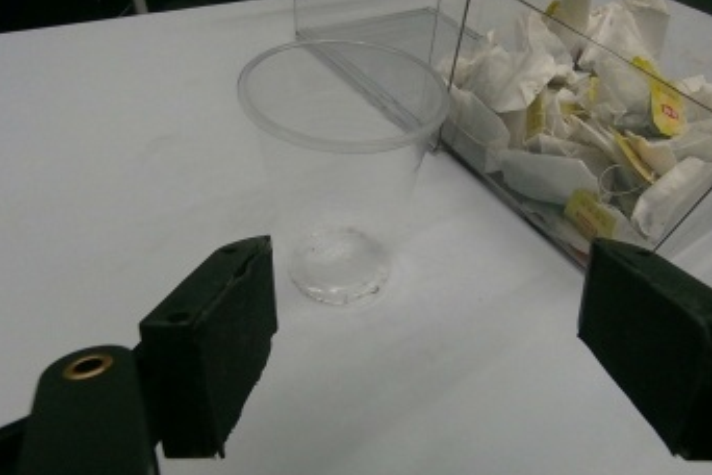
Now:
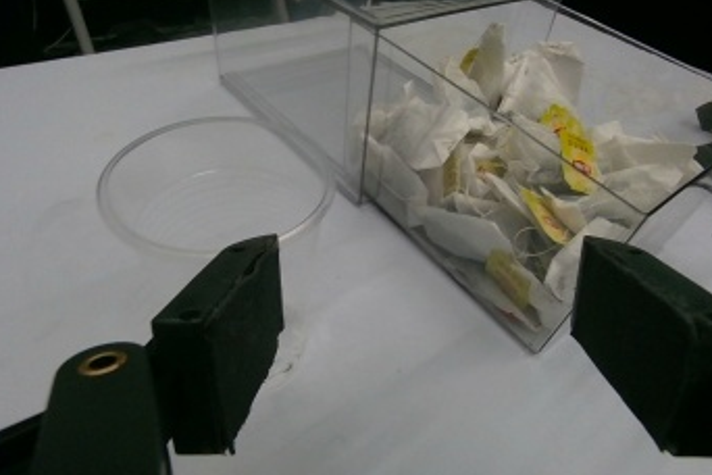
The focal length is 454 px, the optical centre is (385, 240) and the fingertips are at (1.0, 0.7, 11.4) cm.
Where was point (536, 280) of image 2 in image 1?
[622, 216]
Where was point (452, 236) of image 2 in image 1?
[533, 178]
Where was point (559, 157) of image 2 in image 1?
[648, 101]
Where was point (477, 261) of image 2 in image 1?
[556, 204]
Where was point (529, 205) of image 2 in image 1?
[618, 143]
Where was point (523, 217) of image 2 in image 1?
[608, 158]
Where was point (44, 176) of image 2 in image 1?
[138, 114]
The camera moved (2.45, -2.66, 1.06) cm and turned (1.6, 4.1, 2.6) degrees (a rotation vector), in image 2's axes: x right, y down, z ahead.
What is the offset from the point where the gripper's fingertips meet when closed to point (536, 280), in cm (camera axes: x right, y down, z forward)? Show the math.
Match in image 1: (622, 216)
Lens distortion: small
With the camera's turn undone = (622, 216) rotated by (-1.6, -4.1, -2.6) degrees = (581, 220)
Disparity in y = 220 - 280 = -60 px
Pixels from centre = 220 - 240 = -20 px
Depth = (focal length × move down - pixels from centre × move ahead) / disparity = (454 × (-2.66) - (-20) × 1.06) / (-60) = (-1207.64 - (-21.2)) / (-60) = -1186.44 / (-60) = 19.8 cm
Right of the camera = (x - centre x) × depth / focal length = (536 - 385) × 19.8 / 454 = 6.6 cm
Down from the camera = (y - centre y) × depth / focal length = (280 - 240) × 19.8 / 454 = 1.7 cm
From the fingertips = (right, down, depth) - fingertips = (6.6, 1.7, 19.8) - (1.0, 0.7, 11.4) = (5.6, 1.0, 8.4) cm
If I closed now, would that point be between the fingertips? no
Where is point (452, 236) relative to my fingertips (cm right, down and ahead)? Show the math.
Match in image 1: (533, 178)
Lens distortion: small
With the camera's turn undone = (533, 178) rotated by (-1.6, -4.1, -2.6) degrees = (495, 186)
Disparity in y = 186 - 236 = -50 px
Pixels from centre = 186 - 240 = -54 px
Depth = (focal length × move down - pixels from centre × move ahead) / disparity = (454 × (-2.66) - (-54) × 1.06) / (-50) = (-1207.64 - (-57.24)) / (-50) = -1150.4 / (-50) = 23.0 cm
Right of the camera = (x - centre x) × depth / focal length = (452 - 385) × 23.0 / 454 = 3.4 cm
Down from the camera = (y - centre y) × depth / focal length = (236 - 240) × 23.0 / 454 = -0.2 cm
From the fingertips = (right, down, depth) - fingertips = (3.4, -0.2, 23.0) - (1.0, 0.7, 11.4) = (2.4, -0.9, 11.6) cm
If I closed now, would that point be between the fingertips? no
